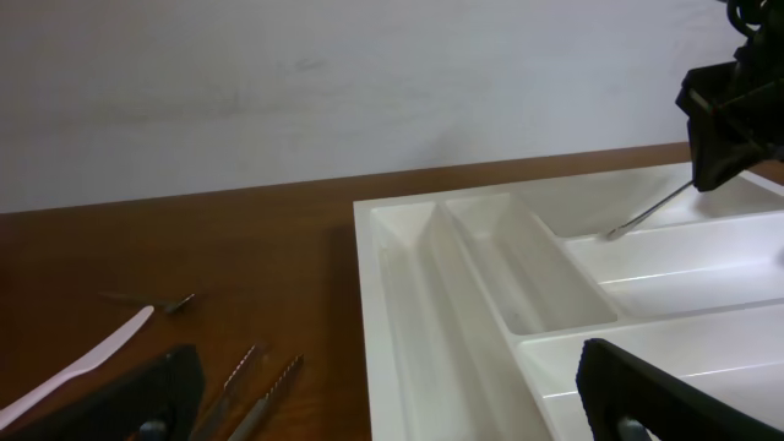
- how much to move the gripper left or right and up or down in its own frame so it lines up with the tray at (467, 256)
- 2.4 inches to the right, 4.0 inches down
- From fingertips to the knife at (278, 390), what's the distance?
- Roughly 9.1 inches
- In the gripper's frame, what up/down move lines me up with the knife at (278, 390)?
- 6.6 inches down
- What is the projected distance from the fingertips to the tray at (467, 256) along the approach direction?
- Roughly 8.6 inches
